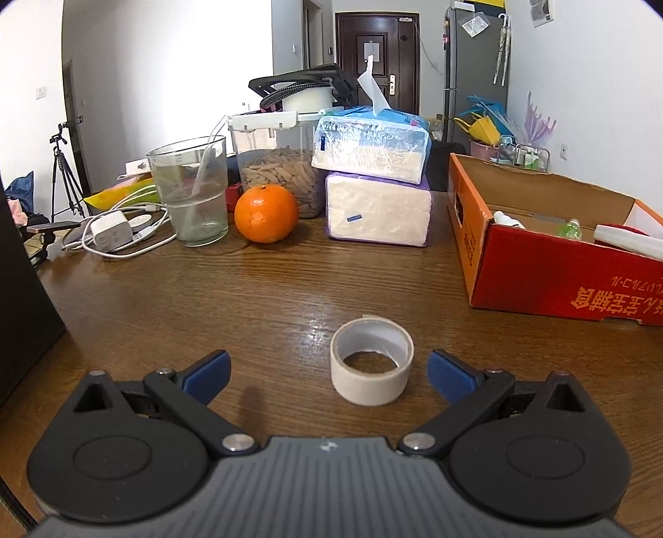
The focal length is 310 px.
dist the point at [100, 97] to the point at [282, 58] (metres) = 2.243
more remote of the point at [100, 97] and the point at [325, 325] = point at [100, 97]
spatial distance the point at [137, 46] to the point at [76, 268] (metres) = 3.271
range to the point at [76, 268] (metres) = 0.283
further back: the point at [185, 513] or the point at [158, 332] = point at [158, 332]
